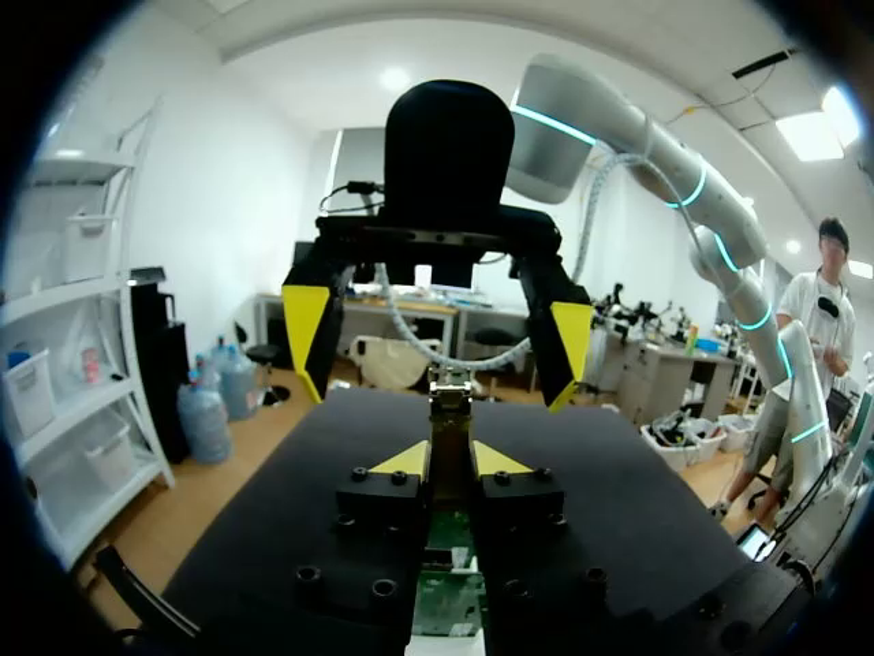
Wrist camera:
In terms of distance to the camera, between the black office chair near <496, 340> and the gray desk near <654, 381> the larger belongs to the black office chair.
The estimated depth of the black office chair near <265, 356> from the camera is 1.676 meters.
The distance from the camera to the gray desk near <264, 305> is 2.199 meters.
